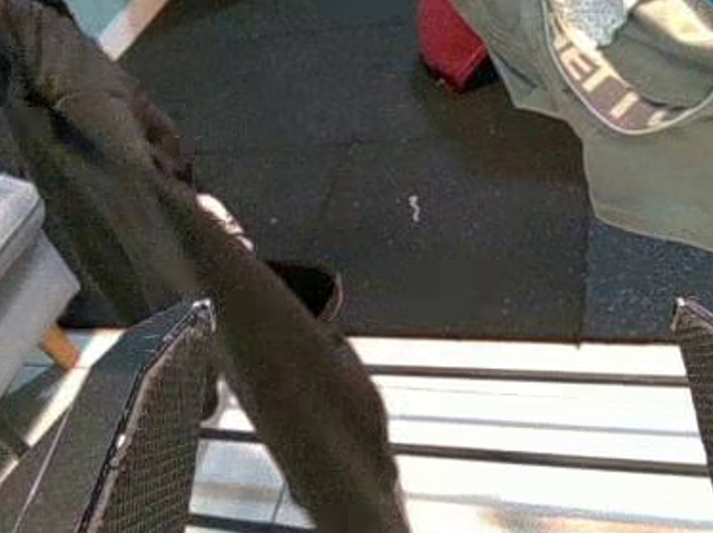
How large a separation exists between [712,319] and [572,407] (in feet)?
2.98

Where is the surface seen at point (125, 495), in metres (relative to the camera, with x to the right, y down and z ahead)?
(-0.023, 0.023, 0.080)

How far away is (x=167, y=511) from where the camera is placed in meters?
0.09

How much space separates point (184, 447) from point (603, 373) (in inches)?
37.08

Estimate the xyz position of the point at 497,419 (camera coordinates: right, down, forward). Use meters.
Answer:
(0.174, 0.190, 0.989)

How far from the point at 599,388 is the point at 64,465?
964 millimetres

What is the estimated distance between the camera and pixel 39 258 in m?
1.12

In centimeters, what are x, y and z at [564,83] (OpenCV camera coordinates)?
(8.5, -7.5, 31.9)

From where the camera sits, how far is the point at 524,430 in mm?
969

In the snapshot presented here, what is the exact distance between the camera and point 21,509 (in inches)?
2.96

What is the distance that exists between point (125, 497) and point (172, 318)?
0.03 m

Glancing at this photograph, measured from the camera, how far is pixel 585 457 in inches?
36.29

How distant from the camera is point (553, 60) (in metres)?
0.32

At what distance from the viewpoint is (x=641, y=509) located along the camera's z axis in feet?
2.84

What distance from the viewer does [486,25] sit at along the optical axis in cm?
39.8

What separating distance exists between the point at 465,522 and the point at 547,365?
0.23 meters

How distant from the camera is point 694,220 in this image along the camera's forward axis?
320 mm
